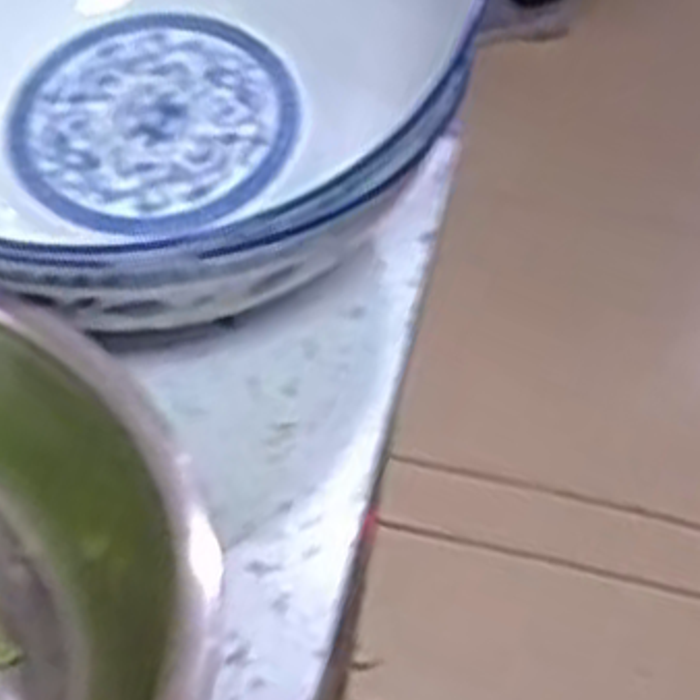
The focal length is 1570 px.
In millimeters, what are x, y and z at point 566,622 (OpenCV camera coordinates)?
(242, 306, 1766)

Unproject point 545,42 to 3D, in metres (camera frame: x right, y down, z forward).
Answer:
(0.327, -0.516, 2.705)

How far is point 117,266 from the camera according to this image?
26.88 inches

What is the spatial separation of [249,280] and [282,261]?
0.058ft

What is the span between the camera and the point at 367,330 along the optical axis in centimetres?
83.8

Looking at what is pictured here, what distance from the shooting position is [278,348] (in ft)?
2.670

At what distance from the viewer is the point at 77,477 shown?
68.1 cm

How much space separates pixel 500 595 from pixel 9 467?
116.5 cm

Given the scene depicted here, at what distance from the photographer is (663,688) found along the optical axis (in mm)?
1719

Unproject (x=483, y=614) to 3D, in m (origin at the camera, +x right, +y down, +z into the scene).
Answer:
(0.148, 0.295, 1.747)

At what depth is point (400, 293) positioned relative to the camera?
0.862 meters

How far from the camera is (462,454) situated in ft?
6.371

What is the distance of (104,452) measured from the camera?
67.6 cm

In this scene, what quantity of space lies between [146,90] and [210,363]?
0.192 meters

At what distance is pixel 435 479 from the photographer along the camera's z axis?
1906 millimetres
